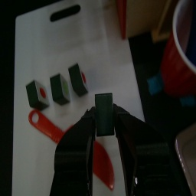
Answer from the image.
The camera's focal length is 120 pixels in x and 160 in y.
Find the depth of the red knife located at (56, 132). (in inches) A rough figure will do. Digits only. 9
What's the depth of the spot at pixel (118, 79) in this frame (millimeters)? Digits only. 241
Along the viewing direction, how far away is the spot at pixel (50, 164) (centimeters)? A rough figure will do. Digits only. 23
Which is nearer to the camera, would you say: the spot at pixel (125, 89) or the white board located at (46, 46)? spot at pixel (125, 89)
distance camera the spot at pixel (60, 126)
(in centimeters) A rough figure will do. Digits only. 24
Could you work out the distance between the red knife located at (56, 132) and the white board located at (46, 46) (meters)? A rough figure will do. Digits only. 0.15
